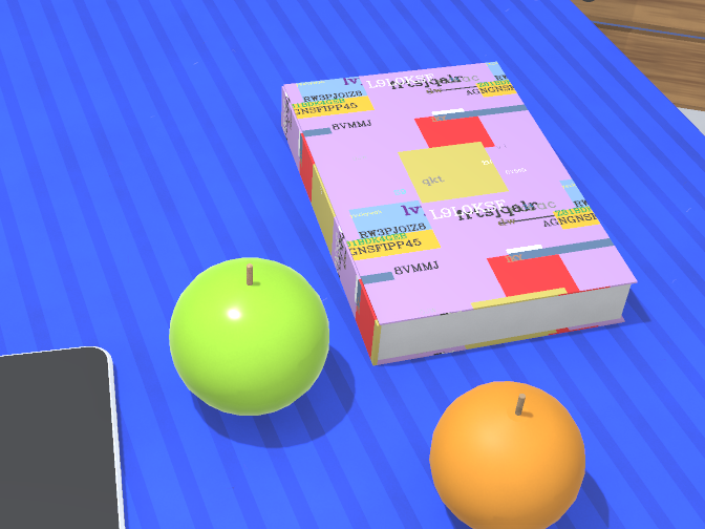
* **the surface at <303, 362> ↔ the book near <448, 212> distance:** 13.3 centimetres
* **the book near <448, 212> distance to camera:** 56.5 centimetres
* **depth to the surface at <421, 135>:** 60.9 centimetres
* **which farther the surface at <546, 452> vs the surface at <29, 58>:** the surface at <29, 58>
